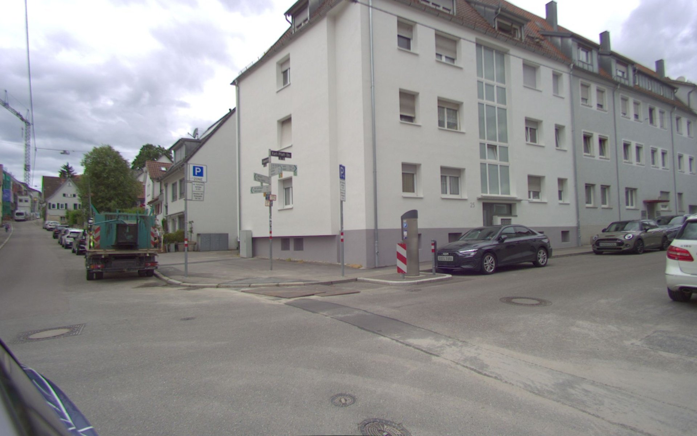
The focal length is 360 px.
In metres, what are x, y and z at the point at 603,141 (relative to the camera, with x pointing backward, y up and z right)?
(-21.83, 4.42, 15.69)

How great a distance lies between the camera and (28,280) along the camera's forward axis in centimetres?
1386

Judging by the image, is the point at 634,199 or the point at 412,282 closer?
the point at 412,282

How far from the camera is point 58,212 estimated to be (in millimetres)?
76844

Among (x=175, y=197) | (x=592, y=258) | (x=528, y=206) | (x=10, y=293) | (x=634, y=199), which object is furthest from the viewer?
(x=175, y=197)

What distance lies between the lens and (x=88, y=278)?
1226 cm

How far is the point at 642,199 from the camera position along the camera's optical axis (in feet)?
77.7

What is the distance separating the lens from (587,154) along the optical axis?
20.9 metres

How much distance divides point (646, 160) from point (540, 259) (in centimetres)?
1951

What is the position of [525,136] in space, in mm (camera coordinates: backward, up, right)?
(-18105, 3898, 9124)

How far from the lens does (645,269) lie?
34.2 feet

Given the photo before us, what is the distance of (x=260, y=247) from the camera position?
60.8 feet

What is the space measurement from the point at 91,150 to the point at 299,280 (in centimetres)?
4846

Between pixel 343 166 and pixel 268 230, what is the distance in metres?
5.76

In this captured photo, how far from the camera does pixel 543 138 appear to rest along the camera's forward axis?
18368 millimetres

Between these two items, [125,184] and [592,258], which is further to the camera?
[125,184]

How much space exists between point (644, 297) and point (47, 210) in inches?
3797

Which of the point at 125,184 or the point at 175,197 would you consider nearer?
the point at 175,197

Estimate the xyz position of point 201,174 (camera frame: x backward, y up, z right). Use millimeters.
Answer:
(-12406, 1407, -4843)

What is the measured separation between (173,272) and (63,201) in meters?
82.5

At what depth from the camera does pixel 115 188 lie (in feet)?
154

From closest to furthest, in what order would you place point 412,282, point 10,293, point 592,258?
point 412,282
point 10,293
point 592,258

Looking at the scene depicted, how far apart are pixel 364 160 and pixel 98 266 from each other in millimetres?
9828
